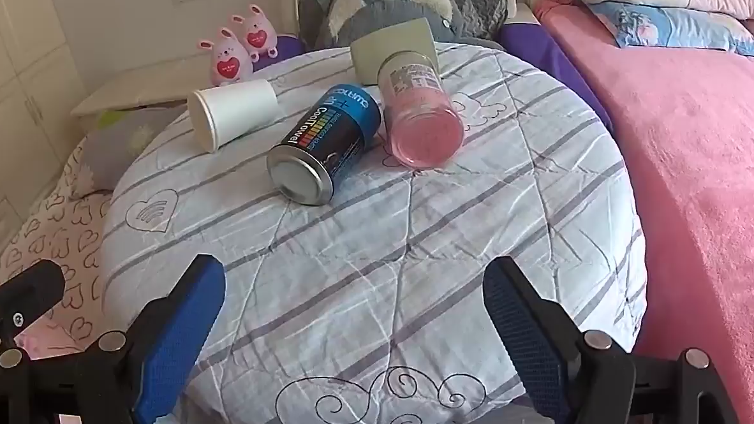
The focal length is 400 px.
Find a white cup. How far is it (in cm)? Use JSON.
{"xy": [226, 111], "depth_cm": 41.5}
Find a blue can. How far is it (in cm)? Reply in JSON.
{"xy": [340, 126], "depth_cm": 33.8}
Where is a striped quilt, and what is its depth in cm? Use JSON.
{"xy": [354, 342], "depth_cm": 22.5}
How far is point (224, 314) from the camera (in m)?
0.256
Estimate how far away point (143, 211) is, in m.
0.364
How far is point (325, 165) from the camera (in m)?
0.311
